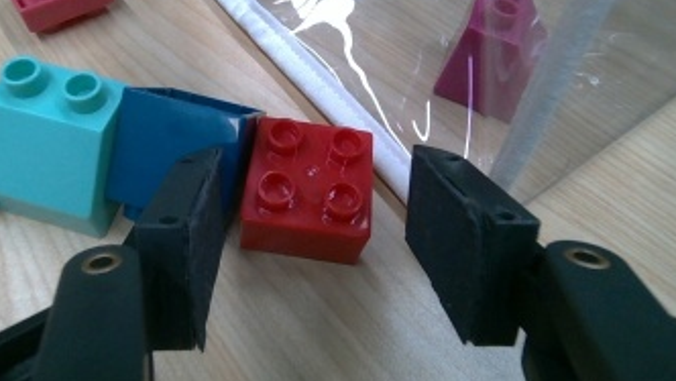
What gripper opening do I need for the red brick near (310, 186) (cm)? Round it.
Looks like 3 cm.
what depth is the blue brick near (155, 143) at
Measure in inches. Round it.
4 in.
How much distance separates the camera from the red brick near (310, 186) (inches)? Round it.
Around 4 in.
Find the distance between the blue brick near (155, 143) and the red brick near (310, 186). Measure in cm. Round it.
Estimated: 4 cm.
